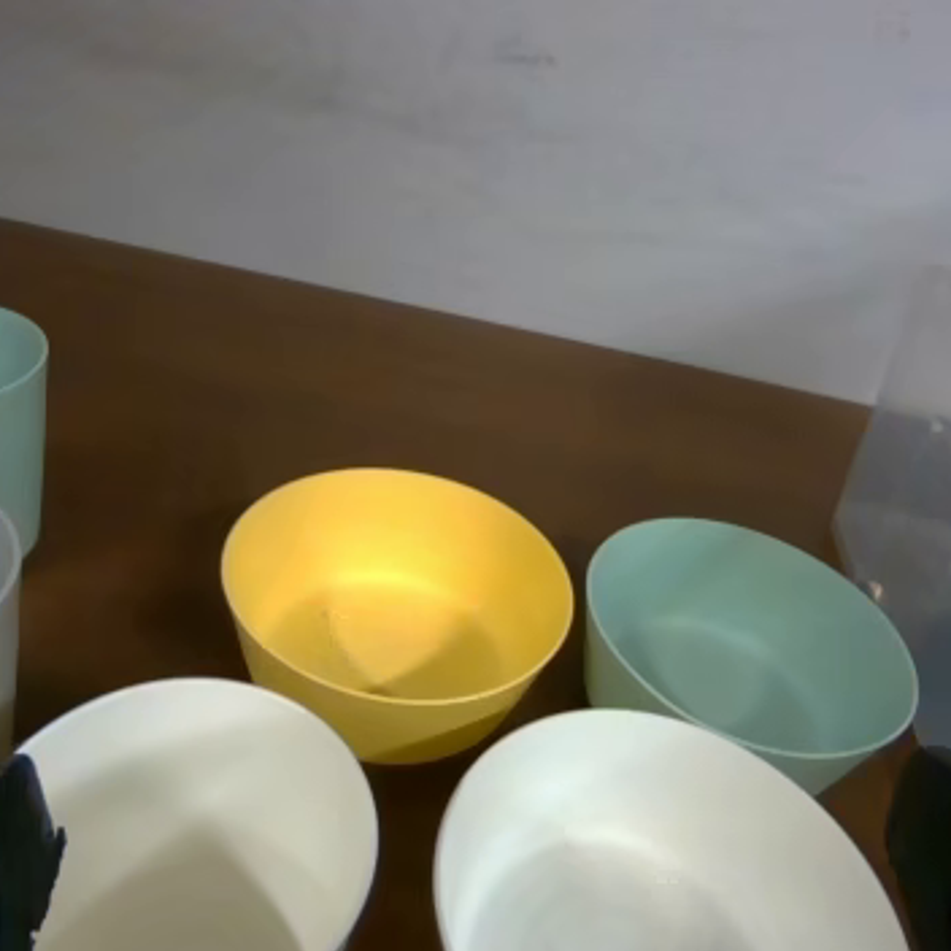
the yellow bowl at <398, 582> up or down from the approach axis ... down
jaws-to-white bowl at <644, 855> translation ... right: 0.051 metres, down: 0.148 metres, forward: 0.122 metres
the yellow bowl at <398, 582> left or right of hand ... left
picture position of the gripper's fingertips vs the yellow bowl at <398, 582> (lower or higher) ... lower
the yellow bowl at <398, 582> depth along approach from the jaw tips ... 0.236 metres
